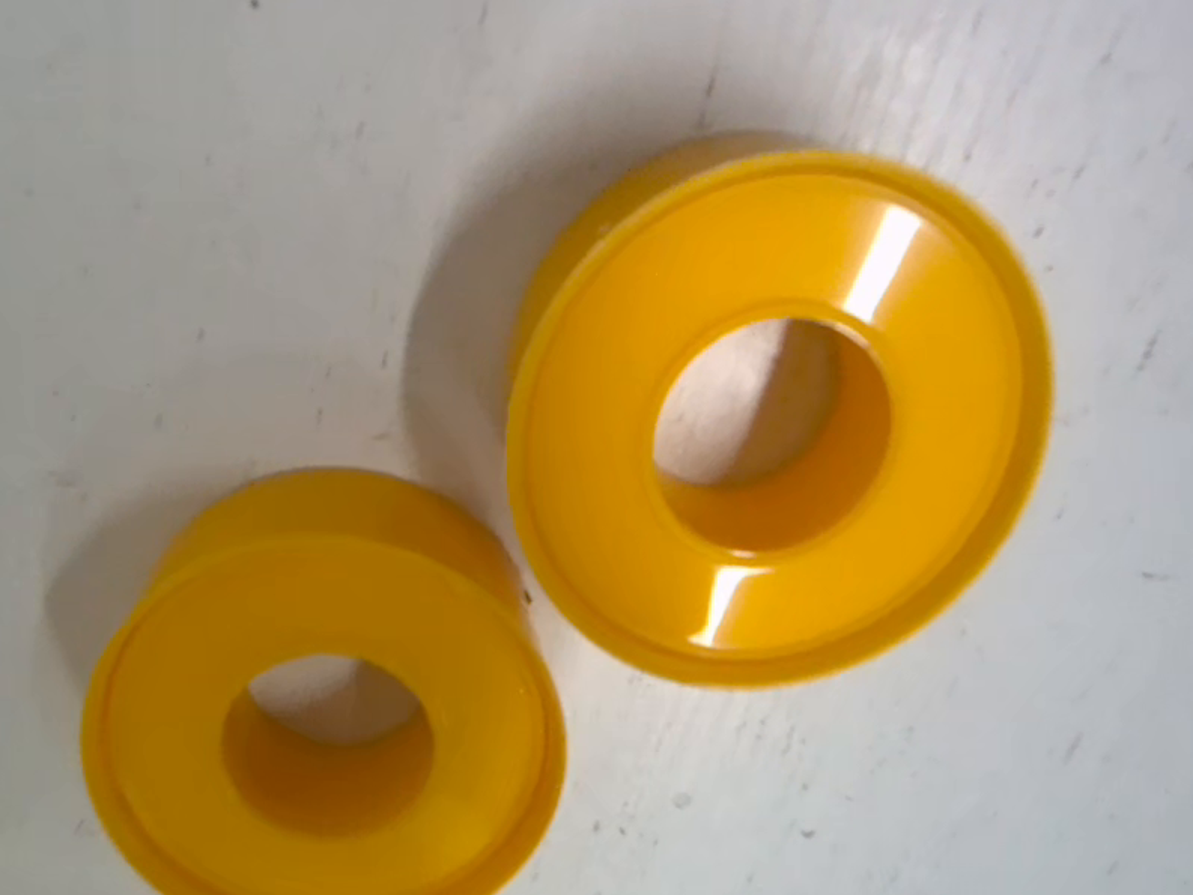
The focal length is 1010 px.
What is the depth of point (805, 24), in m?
0.105
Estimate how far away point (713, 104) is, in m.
0.108
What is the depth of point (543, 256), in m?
0.113
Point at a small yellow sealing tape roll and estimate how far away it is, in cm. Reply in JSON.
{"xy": [303, 841], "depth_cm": 12.5}
